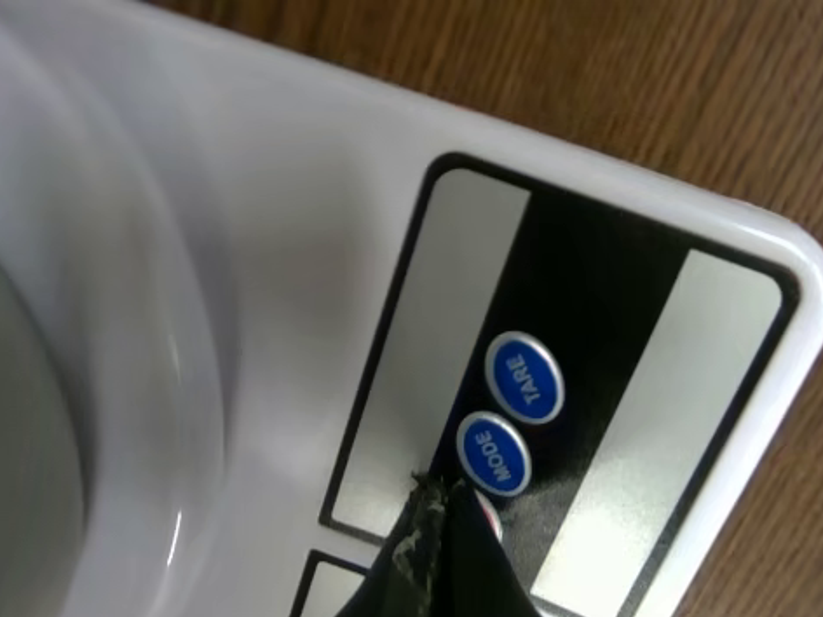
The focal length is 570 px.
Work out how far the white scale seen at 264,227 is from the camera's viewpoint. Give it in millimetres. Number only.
90
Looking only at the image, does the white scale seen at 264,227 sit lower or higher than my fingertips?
higher
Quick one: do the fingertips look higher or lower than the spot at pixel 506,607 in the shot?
higher
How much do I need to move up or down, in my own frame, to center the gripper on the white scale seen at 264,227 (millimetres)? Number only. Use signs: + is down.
-45
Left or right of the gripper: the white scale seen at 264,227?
left
